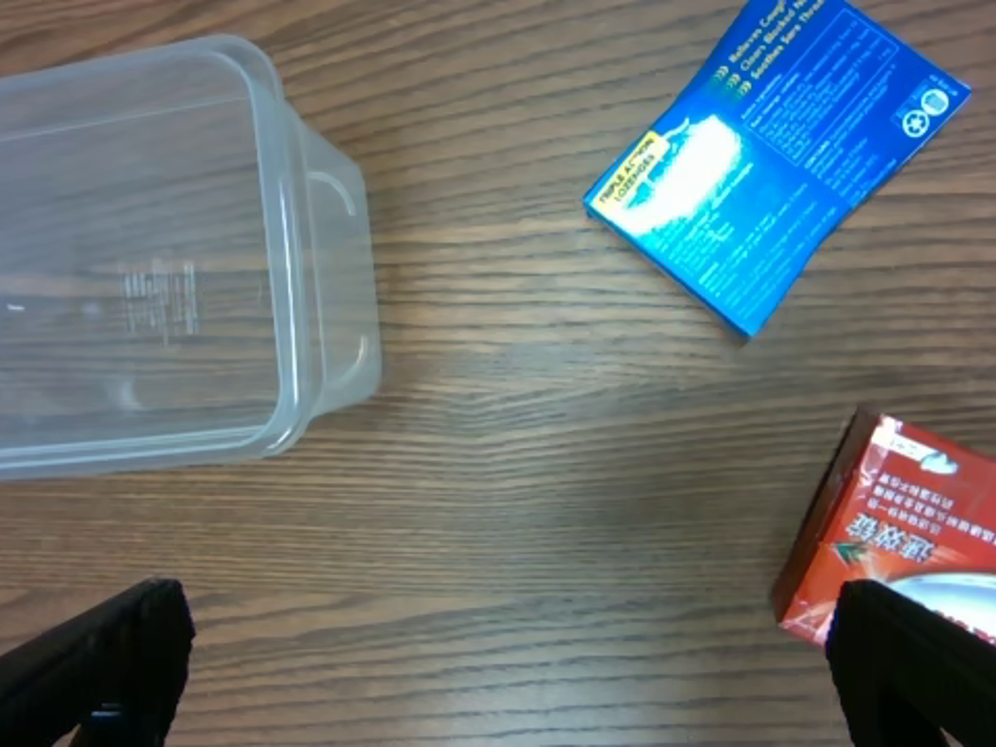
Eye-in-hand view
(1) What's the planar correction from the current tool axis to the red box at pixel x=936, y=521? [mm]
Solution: right by 149 / down by 71
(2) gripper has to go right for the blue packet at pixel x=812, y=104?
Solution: yes
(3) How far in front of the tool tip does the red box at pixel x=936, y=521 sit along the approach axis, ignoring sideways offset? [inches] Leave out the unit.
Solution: 4.6
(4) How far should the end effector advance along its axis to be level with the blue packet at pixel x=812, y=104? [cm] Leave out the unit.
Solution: 18.2
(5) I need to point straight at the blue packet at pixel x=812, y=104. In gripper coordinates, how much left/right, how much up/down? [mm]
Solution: right by 108 / up by 59
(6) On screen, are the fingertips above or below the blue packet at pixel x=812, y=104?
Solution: below
